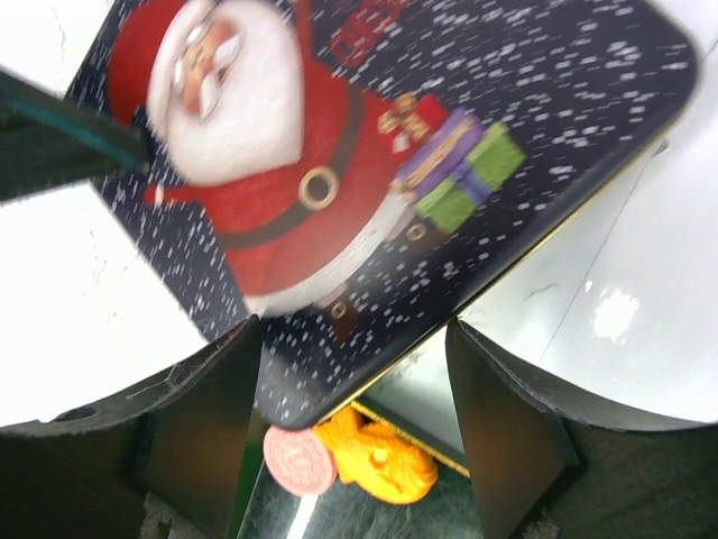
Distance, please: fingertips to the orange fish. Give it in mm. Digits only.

89

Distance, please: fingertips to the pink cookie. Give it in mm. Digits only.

122

